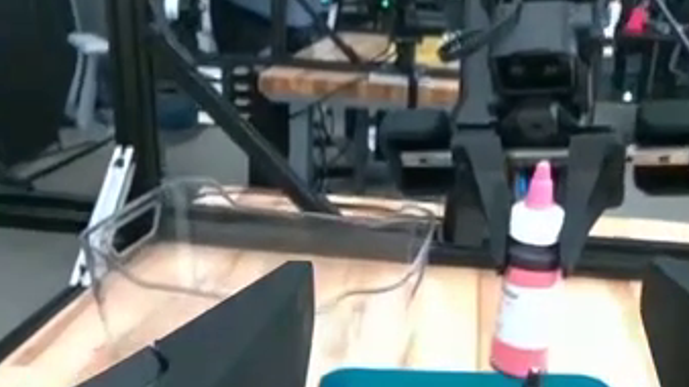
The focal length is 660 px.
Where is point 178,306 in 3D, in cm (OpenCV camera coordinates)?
(-12.0, 8.3, 50.9)

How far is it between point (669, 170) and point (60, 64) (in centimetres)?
378.7

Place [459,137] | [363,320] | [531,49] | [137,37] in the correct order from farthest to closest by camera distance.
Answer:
[137,37] → [363,320] → [459,137] → [531,49]

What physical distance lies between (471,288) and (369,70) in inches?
48.12

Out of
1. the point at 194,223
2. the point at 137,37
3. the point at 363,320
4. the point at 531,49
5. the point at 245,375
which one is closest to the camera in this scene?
the point at 245,375

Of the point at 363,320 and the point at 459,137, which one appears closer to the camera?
the point at 459,137

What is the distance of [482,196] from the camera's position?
0.352 m

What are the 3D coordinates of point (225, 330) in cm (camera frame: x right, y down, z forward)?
(-1.4, 1.6, 8.0)

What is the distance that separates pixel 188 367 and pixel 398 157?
334 millimetres

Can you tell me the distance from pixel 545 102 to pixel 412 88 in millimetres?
1321

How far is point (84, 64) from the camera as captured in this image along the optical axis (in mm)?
2610

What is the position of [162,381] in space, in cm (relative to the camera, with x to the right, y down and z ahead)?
(-1.8, 1.9, 6.8)

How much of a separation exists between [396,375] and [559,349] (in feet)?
0.683

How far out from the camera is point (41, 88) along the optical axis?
11.730 ft

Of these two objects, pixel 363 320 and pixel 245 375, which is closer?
pixel 245 375

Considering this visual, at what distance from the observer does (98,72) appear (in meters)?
2.629

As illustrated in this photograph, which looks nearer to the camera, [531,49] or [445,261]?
[531,49]

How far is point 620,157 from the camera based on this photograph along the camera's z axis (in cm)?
34.2

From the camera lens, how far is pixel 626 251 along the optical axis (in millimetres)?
719

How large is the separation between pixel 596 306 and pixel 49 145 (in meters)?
3.506

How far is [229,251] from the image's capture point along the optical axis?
2.463 feet

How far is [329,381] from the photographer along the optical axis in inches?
16.52

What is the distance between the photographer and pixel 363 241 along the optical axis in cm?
73.0
